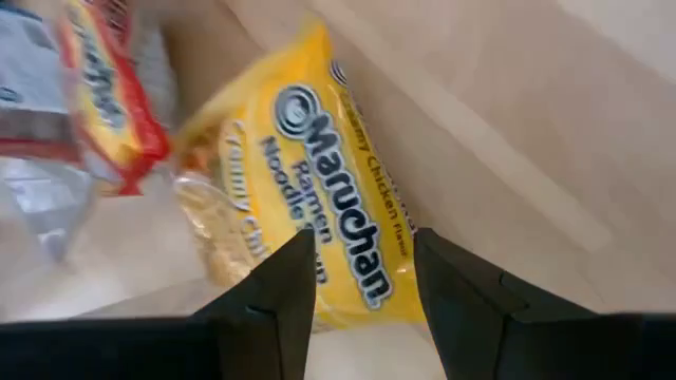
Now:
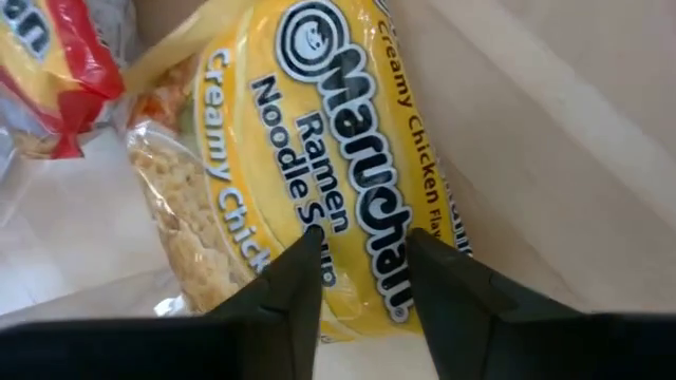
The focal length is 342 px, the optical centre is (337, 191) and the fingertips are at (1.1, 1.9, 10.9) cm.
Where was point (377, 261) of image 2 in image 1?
[355, 265]
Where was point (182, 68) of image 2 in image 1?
[211, 132]
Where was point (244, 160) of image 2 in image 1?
[259, 196]
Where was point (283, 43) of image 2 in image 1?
[278, 114]
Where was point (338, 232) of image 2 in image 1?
[325, 243]
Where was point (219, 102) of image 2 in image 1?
[238, 157]
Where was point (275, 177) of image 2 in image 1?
[281, 206]
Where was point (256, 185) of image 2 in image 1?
[268, 212]
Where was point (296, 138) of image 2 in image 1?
[292, 178]
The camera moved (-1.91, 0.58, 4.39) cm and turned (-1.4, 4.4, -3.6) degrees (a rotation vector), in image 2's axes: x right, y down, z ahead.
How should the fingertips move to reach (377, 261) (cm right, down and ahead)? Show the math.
Same point in image 1: (355, 265)
Lens distortion: small
Corrected for the turn = (355, 265) rotated by (1.4, -4.4, 3.6) degrees = (324, 256)
Parallax in x = 324 - 377 = -53 px
Pixels from centre = 324 - 337 = -13 px
Depth = (focal length * move right - pixels from centre * move ahead) / parallax = (342 * (-1.91) - (-13) * 4.39) / (-53) = (-653.22 - (-57.07)) / (-53) = -596.15 / (-53) = 11.2 cm
Right of the camera = (x - centre x) * depth / focal length = (377 - 337) * 11.2 / 342 = 1.3 cm
Down from the camera = (y - centre y) * depth / focal length = (261 - 191) * 11.2 / 342 = 2.3 cm
Offset = (right, down, depth) - fingertips = (1.3, 2.3, 11.2) - (1.1, 1.9, 10.9) = (0.2, 0.4, 0.3) cm
Is that point where the fingertips would close? yes
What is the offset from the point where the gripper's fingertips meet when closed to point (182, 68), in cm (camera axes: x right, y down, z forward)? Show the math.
Same point in image 1: (211, 132)
Lens distortion: small
Corrected for the turn = (211, 132) rotated by (1.4, -4.4, 3.6) degrees = (184, 112)
Parallax in y = 112 - 68 = 44 px
Pixels from centre = 112 - 191 = -79 px
Depth = (focal length * move down - pixels from centre * move ahead) / parallax = (342 * 0.58 - (-79) * 4.39) / 44 = (198.36 - (-346.81)) / 44 = 545.17 / 44 = 12.4 cm
Right of the camera = (x - centre x) * depth / focal length = (182 - 337) * 12.4 / 342 = -5.6 cm
Down from the camera = (y - centre y) * depth / focal length = (68 - 191) * 12.4 / 342 = -4.5 cm
Offset = (right, down, depth) - fingertips = (-5.6, -4.5, 12.4) - (1.1, 1.9, 10.9) = (-6.7, -6.4, 1.5) cm
Is that point where the fingertips would close? no
